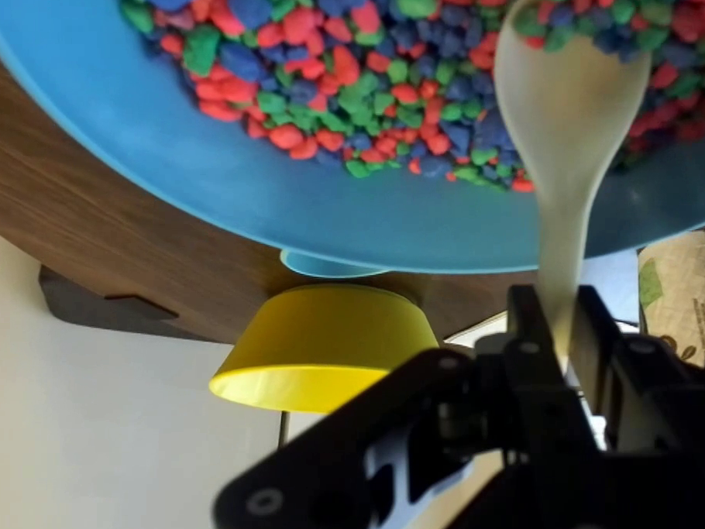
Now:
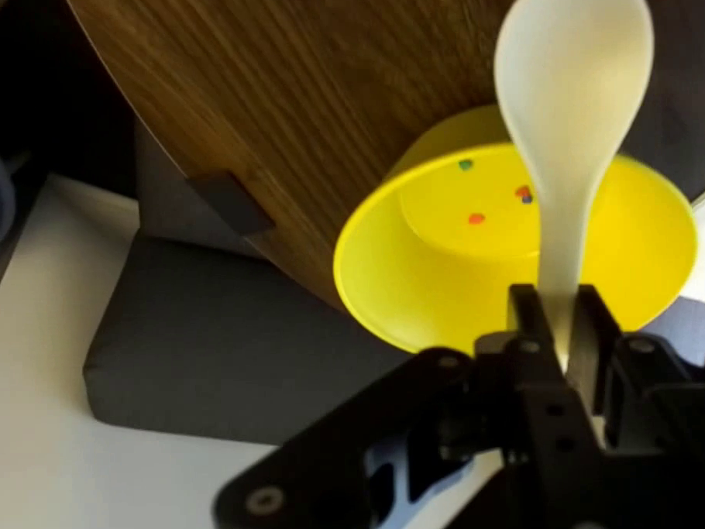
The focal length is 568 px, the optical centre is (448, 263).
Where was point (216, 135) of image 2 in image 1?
[122, 283]
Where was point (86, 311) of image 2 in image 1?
hidden
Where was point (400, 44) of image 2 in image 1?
[248, 259]
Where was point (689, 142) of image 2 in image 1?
[474, 297]
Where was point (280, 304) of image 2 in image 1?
hidden
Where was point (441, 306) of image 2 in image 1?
[304, 377]
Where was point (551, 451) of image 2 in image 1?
on the gripper
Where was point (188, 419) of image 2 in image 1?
[142, 322]
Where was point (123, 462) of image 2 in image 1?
[84, 355]
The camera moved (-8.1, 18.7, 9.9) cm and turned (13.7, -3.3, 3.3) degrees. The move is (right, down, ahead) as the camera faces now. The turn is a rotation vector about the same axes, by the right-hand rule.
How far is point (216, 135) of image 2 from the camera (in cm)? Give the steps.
Match in image 1: (122, 283)
Lens distortion: small
Without the rotation = (122, 283) rotated by (-13.7, 3.3, -3.3) degrees = (158, 438)
Disparity in y = 438 - 135 = 303 px
Pixels from centre = 438 - 263 = 175 px
Depth = (focal length * move down - pixels from centre * move ahead) / disparity = (568 * 18.7 - 175 * 9.9) / 303 = (10621.6 - 1732.5) / 303 = 8889.1 / 303 = 29.3 cm
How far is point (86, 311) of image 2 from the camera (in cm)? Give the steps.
Match in image 1: hidden, so can't triangulate
Estimated depth ≈ 160.0 cm
